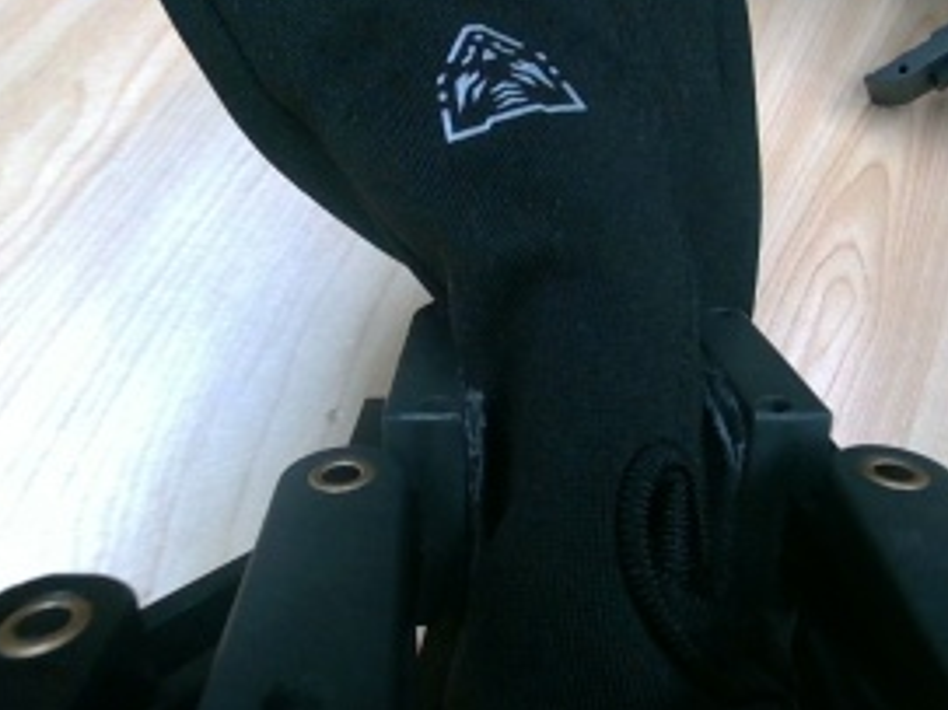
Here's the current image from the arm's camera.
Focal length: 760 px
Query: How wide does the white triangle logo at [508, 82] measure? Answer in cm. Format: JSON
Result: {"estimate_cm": 1.5}
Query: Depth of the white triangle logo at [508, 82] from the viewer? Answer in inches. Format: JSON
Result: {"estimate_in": 3.8}
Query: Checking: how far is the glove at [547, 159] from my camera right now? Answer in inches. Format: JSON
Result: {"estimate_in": 3.7}
